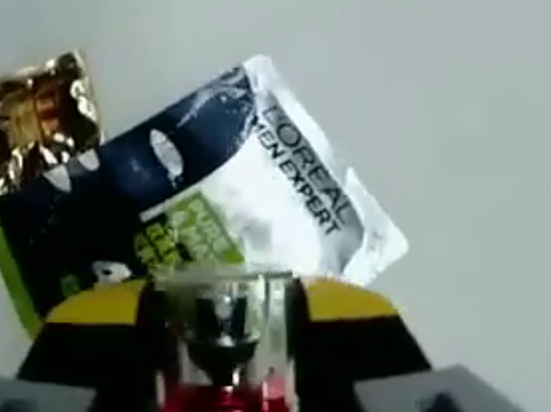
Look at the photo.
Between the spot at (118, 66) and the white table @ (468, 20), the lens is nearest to the spot at (118, 66).
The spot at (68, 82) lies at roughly 18.0 cm from the camera.
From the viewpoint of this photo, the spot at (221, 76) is 19.1 cm away.
